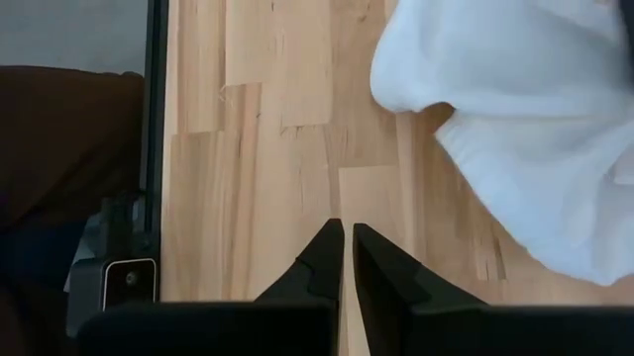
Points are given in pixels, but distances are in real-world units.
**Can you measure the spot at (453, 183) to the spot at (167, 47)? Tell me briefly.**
Straight line: 25.5 centimetres.

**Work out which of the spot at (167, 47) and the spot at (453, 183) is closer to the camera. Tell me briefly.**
The spot at (453, 183).

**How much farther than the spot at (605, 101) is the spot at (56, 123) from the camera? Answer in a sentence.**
Depth difference is 31.6 centimetres.

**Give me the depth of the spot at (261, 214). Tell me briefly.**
Somewhere near 23.8 centimetres.

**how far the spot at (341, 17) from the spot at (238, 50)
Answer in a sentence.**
The distance is about 8.7 centimetres.

